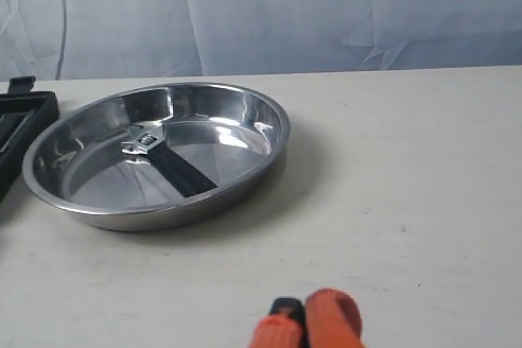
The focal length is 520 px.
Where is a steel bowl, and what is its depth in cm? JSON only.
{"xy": [92, 166], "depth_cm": 50.0}
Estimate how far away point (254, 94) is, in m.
0.521
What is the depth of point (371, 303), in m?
0.344
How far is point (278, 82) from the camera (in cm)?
63.5
